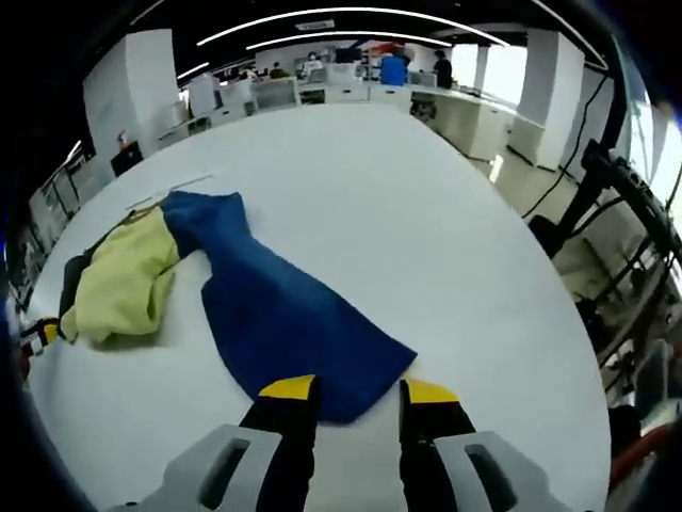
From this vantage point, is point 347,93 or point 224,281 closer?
point 224,281

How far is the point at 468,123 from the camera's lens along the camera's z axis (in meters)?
1.899

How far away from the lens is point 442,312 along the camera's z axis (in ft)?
0.456

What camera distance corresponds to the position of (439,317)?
13.7 centimetres

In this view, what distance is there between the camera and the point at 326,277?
0.158m

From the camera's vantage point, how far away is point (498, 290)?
146 mm

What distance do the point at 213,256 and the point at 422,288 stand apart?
0.166 meters

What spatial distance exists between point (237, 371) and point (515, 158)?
12.317ft

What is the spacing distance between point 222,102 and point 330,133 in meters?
2.186

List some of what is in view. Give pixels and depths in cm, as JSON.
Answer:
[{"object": "blue sleeve", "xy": [282, 315], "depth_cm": 13.5}]

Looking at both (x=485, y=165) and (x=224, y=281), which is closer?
(x=224, y=281)

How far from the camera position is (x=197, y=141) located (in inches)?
21.57

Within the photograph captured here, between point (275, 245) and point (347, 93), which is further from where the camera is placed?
point (347, 93)

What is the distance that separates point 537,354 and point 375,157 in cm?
31.3

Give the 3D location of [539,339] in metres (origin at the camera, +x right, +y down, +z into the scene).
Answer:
(0.139, 0.050, 0.119)

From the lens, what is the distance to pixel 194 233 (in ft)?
0.602

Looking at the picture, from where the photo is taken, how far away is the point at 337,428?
10.1cm

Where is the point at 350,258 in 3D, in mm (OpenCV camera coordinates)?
(-1, -10, 167)
